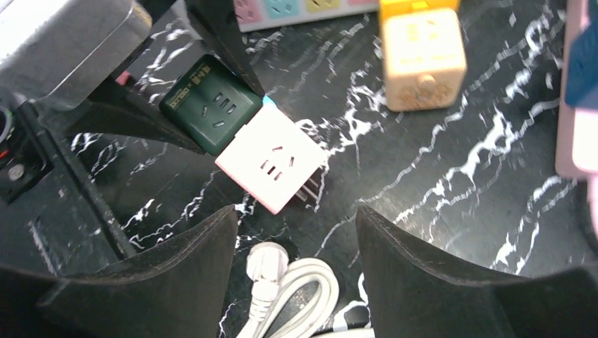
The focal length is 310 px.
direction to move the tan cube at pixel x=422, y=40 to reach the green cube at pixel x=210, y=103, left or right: left
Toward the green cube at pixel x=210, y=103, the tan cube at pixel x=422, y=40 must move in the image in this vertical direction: down.
